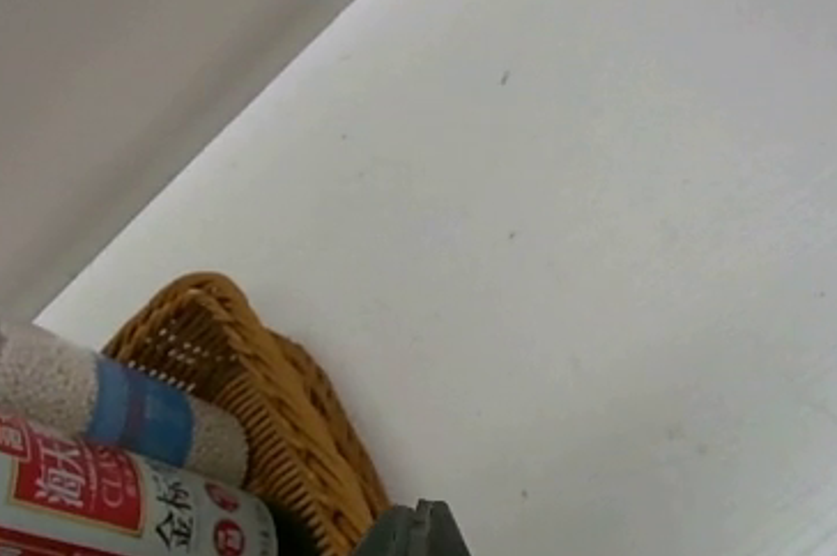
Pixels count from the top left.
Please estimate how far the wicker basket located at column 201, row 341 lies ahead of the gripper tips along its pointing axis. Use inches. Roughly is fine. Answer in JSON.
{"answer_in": 8}
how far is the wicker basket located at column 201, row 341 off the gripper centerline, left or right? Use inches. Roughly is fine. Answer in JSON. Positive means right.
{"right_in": -4}
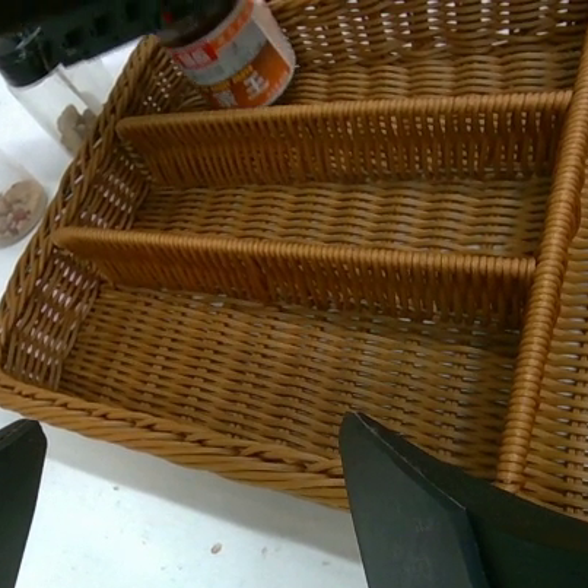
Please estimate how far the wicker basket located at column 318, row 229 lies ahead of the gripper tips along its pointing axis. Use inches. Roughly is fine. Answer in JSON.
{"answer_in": 7}
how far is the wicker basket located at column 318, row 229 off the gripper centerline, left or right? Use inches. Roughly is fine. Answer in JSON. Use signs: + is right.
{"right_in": 3}
